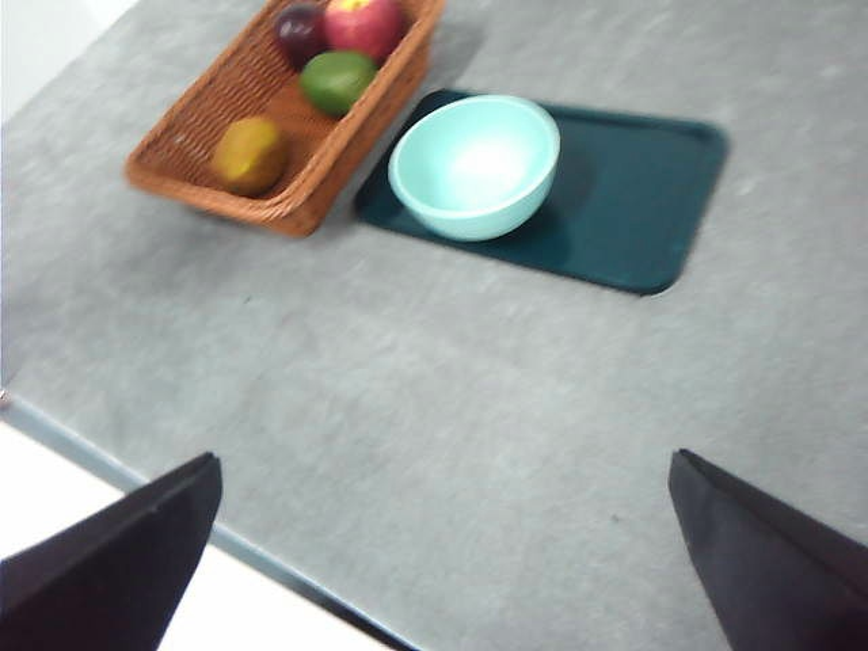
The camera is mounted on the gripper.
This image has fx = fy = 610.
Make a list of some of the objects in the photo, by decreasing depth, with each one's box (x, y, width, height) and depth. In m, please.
1. brown wicker basket: [126, 0, 319, 236], 0.589 m
2. dark purple fruit: [275, 1, 53, 70], 0.562 m
3. green avocado: [300, 52, 77, 65], 0.524 m
4. yellow fruit: [212, 117, 77, 80], 0.504 m
5. mint green bowl: [389, 95, 171, 146], 0.486 m
6. dark green tray: [355, 90, 372, 204], 0.453 m

